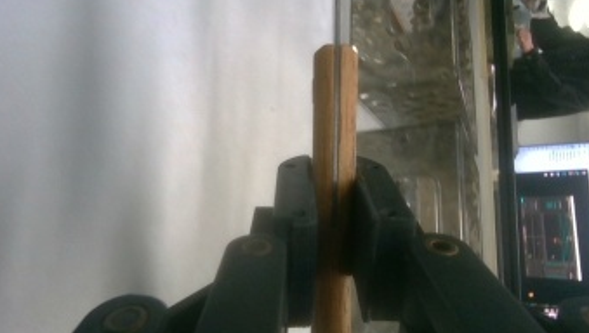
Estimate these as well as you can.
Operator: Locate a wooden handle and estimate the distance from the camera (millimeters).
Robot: (334, 169), 91 mm
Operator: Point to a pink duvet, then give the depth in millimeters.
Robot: pink duvet not found
